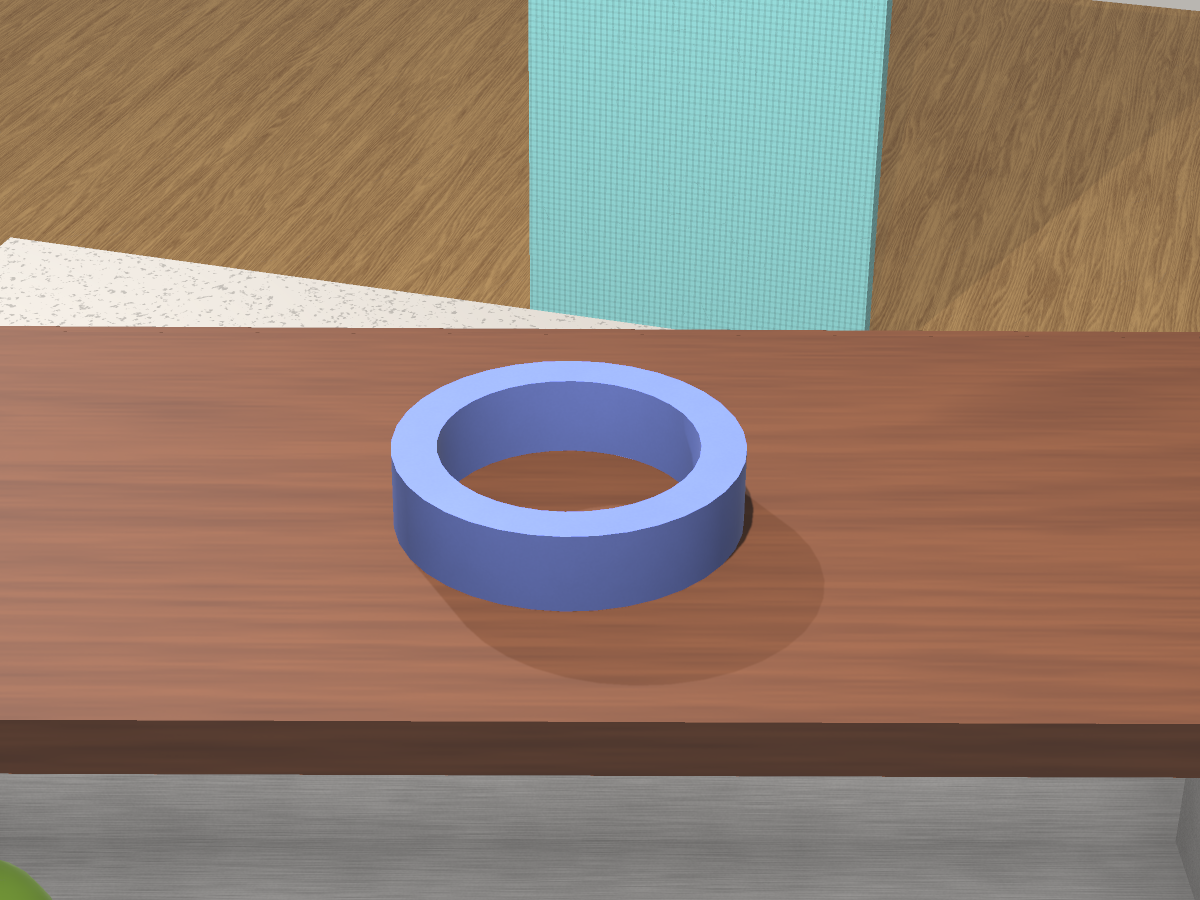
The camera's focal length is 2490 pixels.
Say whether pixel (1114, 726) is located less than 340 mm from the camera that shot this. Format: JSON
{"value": false}

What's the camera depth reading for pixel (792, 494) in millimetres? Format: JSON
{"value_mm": 738}

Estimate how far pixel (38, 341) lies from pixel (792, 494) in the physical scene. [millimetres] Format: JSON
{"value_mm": 260}

